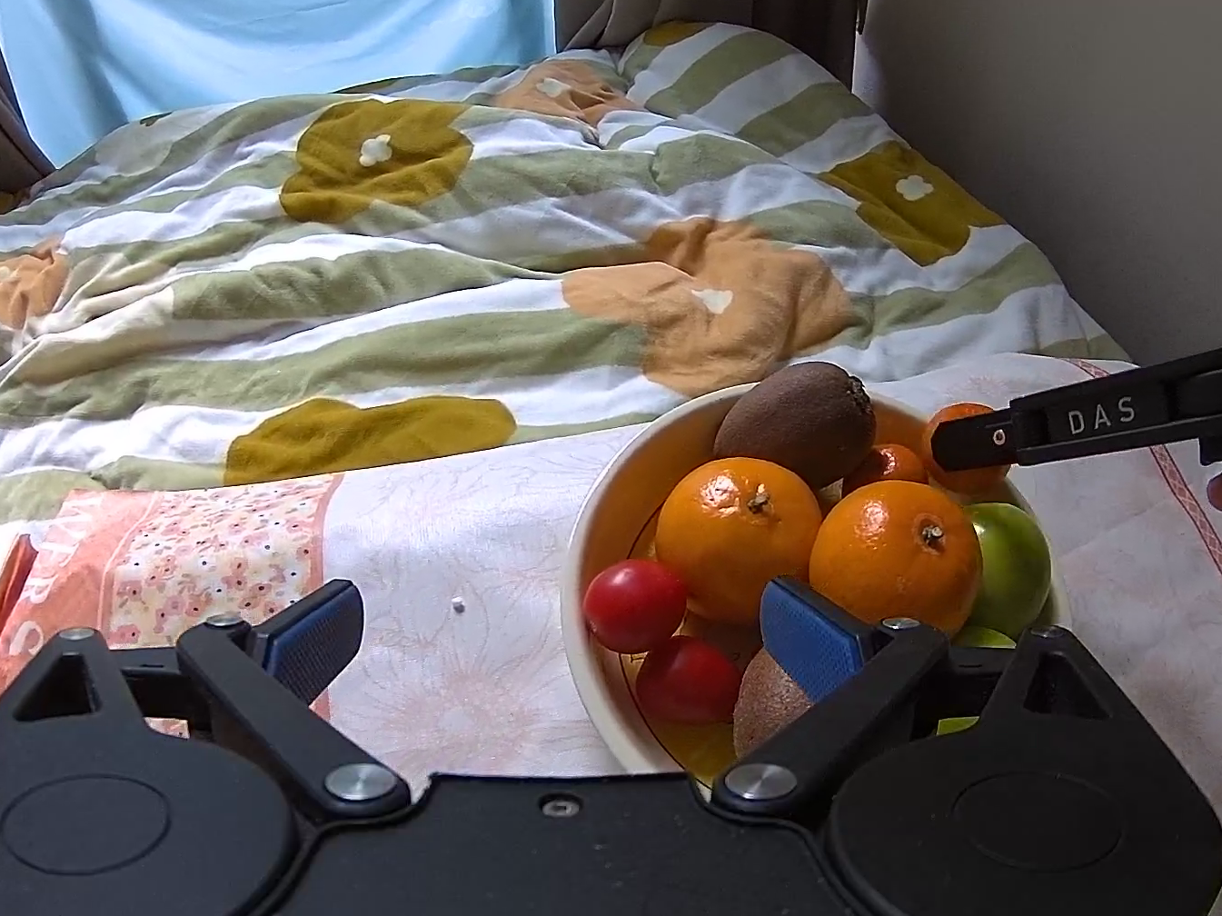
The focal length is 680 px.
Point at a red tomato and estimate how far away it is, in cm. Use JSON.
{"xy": [634, 604], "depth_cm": 21.6}
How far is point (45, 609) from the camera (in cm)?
25.2
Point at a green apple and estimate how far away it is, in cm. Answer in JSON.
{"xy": [1013, 547], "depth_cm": 20.4}
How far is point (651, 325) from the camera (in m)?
0.615
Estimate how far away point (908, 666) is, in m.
0.083
